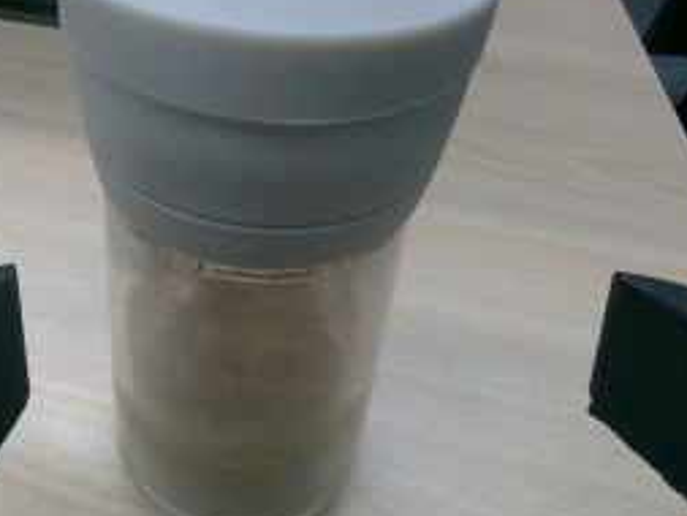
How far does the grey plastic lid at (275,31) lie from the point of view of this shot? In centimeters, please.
8.0
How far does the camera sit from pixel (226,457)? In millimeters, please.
153
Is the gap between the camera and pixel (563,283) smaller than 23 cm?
no
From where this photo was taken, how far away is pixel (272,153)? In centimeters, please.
9.2
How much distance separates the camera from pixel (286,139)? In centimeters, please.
9.0
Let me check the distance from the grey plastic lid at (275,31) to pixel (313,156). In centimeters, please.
2.1
